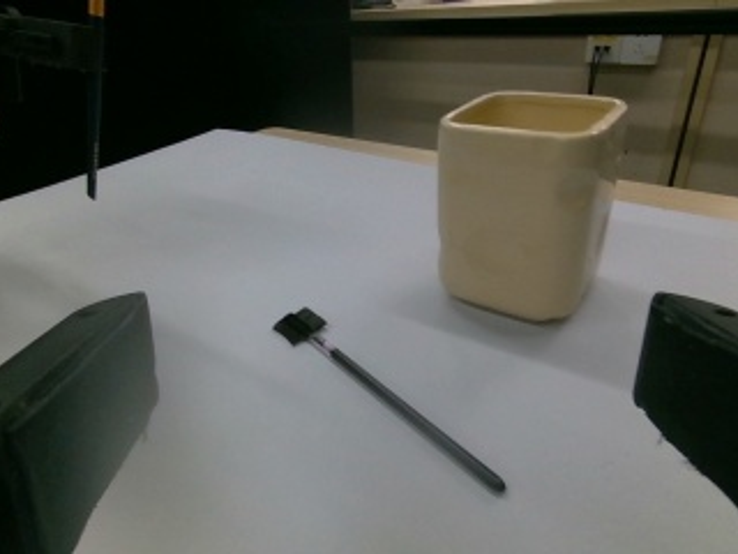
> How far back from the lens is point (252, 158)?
roughly 23.5 inches
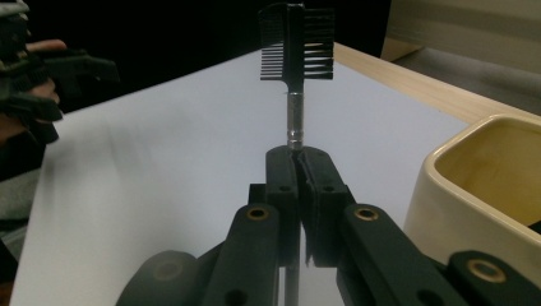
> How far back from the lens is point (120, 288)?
roughly 9.3 inches
